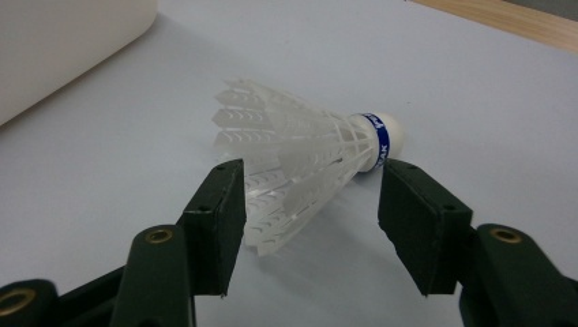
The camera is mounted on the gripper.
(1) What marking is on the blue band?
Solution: The blue band has white lettering on it.
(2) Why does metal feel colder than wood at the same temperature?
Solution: Metal conducts heat away from your skin faster than wood does.
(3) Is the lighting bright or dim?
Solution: The lighting is fairly dim and soft.
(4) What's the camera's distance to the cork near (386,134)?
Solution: Around 12.4 cm.
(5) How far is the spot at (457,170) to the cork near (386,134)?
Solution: Around 4.9 cm.
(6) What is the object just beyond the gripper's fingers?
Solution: It is a white shuttlecock lying on its side.
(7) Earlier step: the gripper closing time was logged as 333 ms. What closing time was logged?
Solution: 333 ms
